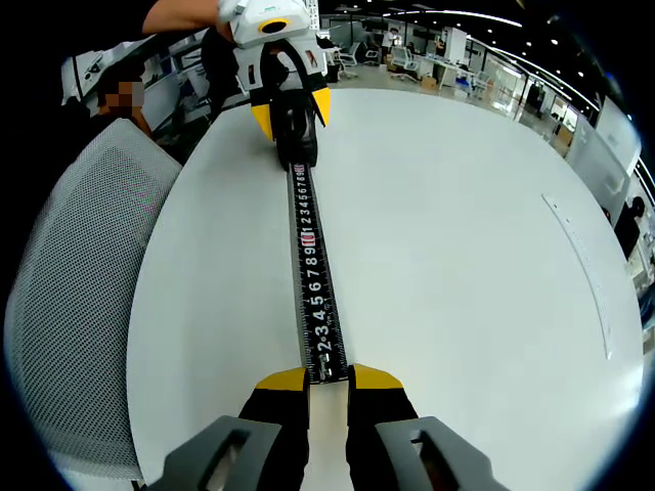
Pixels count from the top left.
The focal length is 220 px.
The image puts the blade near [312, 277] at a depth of 5.8 inches.
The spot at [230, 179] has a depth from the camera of 8.7 inches.
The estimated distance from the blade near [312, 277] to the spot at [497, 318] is 5.8 inches.
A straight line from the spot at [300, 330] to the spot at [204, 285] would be 3.5 inches long.
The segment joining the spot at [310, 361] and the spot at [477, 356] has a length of 4.6 inches.
